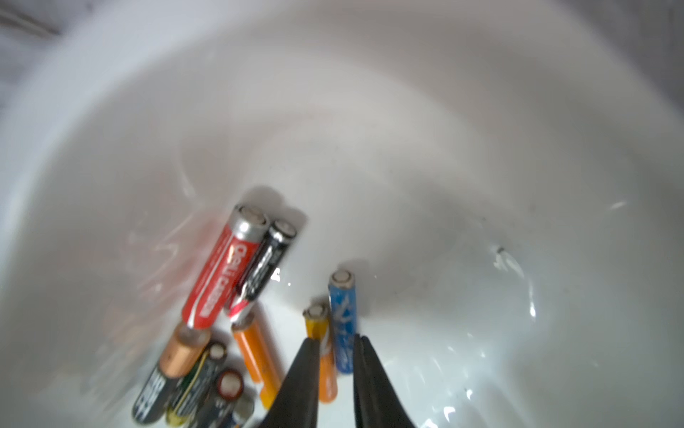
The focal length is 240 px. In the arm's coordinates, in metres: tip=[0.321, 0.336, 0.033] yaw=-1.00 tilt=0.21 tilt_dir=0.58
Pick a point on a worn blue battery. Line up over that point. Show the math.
Worn blue battery: at (340, 286)
Spot straight below the gripper: (338, 334)
Offset right in the image: about 0.000 m
Offset up in the image: about 0.022 m
Image right, in the arm's axes = (cos(yaw), sin(yaw)) = (cos(-1.00), sin(-1.00)) = (0.540, -0.841)
Image up, in the arm's axes = (-sin(yaw), cos(yaw)) = (0.841, 0.540)
Move = offset right * image right + offset up * image up = 0.000 * (0.540, -0.841) + 0.022 * (0.841, 0.540) = (0.019, 0.012) m
Goal = tip + move = (0.321, 0.336) + (0.019, 0.012) = (0.340, 0.348) m
Distance to move = sqrt(0.019^2 + 0.012^2) = 0.022 m
Lined up before moving (within 0.02 m)? 0.022 >= 0.02, so no
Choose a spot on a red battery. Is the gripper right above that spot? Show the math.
Red battery: at (245, 228)
Spot straight below the gripper: (338, 334)
Offset right in the image: about -0.033 m
Offset up in the image: about 0.046 m
Image right, in the arm's axes = (cos(yaw), sin(yaw)) = (cos(-1.00), sin(-1.00)) = (0.540, -0.841)
Image up, in the arm's axes = (-sin(yaw), cos(yaw)) = (0.841, 0.540)
Move = offset right * image right + offset up * image up = -0.033 * (0.540, -0.841) + 0.046 * (0.841, 0.540) = (0.021, 0.053) m
Goal = tip + move = (0.321, 0.336) + (0.021, 0.053) = (0.342, 0.389) m
Distance to move = sqrt(0.021^2 + 0.053^2) = 0.057 m
Lined up (within 0.02 m)? 0.057 >= 0.02, so no
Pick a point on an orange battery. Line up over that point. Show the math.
Orange battery: at (317, 314)
Spot straight below the gripper: (338, 334)
Offset right in the image: about -0.009 m
Offset up in the image: about 0.008 m
Image right, in the arm's axes = (cos(yaw), sin(yaw)) = (cos(-1.00), sin(-1.00)) = (0.540, -0.841)
Image up, in the arm's axes = (-sin(yaw), cos(yaw)) = (0.841, 0.540)
Move = offset right * image right + offset up * image up = -0.009 * (0.540, -0.841) + 0.008 * (0.841, 0.540) = (0.002, 0.012) m
Goal = tip + move = (0.321, 0.336) + (0.002, 0.012) = (0.323, 0.348) m
Distance to move = sqrt(0.002^2 + 0.012^2) = 0.012 m
Lined up before moving (within 0.02 m)? 0.012 < 0.02, so yes
